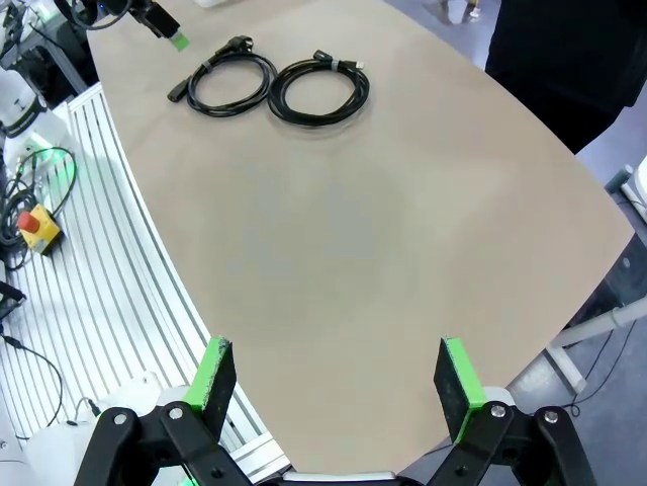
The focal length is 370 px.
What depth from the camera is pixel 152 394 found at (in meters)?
0.511

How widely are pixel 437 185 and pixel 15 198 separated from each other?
0.945 meters

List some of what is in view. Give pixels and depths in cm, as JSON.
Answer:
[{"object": "bench", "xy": [385, 224], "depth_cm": 45.4}]

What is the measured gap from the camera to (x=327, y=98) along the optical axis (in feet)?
1.763

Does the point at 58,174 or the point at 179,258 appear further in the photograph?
the point at 58,174

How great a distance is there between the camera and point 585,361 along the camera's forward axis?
1178mm

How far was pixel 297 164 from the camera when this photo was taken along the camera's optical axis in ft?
1.620

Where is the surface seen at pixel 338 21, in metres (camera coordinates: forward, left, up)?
(0.619, -0.026, 0.453)

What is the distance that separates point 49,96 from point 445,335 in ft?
9.304

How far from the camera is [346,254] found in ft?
1.448

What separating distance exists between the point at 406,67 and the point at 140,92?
0.491 metres

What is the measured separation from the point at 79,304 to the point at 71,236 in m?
0.161

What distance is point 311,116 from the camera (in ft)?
1.658

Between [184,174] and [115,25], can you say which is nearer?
[184,174]

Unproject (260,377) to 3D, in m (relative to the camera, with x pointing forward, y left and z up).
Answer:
(0.392, 0.073, -0.143)

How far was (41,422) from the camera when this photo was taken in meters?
0.501

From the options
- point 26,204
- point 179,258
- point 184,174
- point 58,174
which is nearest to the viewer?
point 179,258

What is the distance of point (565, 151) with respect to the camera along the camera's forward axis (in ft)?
1.595
